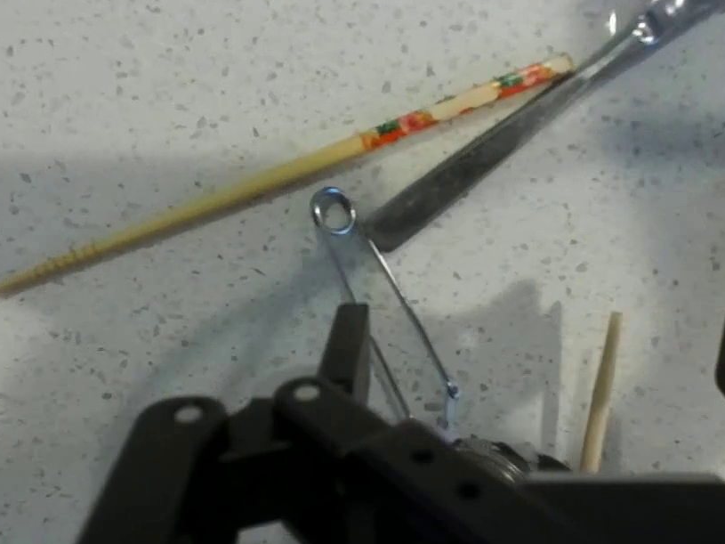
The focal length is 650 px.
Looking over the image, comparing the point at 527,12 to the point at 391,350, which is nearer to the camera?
the point at 527,12

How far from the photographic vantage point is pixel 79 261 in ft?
0.828

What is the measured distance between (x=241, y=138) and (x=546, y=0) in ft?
0.389

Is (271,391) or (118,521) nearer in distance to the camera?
(118,521)

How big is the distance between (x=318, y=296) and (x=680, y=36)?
162 millimetres

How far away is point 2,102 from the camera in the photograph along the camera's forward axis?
0.242 metres

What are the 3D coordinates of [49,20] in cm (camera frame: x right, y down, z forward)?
(-10.7, -8.7, 23.4)

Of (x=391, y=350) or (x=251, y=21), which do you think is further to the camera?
(x=391, y=350)

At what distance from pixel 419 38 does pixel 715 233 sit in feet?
0.435

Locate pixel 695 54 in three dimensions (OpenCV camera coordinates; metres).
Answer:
(0.119, -0.078, 0.222)

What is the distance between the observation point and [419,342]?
0.837 ft

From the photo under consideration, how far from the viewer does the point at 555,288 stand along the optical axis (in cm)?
24.6

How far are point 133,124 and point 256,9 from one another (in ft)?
0.197

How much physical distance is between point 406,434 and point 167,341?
7.23 inches

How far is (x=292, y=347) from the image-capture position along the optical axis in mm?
258

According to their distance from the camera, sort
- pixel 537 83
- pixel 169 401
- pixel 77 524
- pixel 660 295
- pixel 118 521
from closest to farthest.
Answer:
pixel 118 521, pixel 169 401, pixel 537 83, pixel 660 295, pixel 77 524

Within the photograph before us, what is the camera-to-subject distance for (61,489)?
0.278 meters

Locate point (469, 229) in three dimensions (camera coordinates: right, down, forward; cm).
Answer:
(4.0, -1.6, 24.3)

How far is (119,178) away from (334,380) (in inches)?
6.15

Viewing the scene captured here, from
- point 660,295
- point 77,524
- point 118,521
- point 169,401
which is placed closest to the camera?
point 118,521

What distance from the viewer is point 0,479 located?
0.278 m

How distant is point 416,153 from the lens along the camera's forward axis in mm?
237

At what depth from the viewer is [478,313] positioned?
25.0cm
